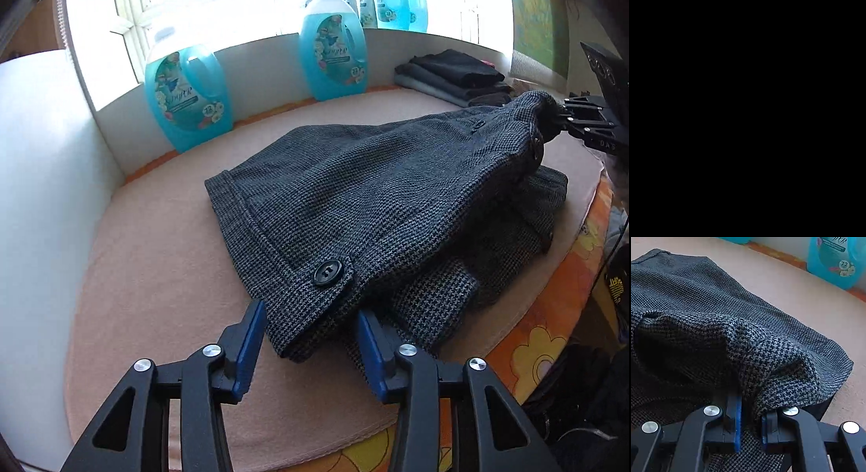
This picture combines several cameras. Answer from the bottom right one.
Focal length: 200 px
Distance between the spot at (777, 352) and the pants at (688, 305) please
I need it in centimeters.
18.5

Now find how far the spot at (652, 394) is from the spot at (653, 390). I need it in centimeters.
0.5

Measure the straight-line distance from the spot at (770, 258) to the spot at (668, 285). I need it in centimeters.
32.9

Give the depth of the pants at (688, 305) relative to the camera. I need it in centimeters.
24.8

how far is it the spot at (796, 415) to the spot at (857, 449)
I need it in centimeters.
3.1

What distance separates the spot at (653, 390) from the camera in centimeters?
17.4

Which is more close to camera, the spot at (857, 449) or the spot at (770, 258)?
spot at (857, 449)

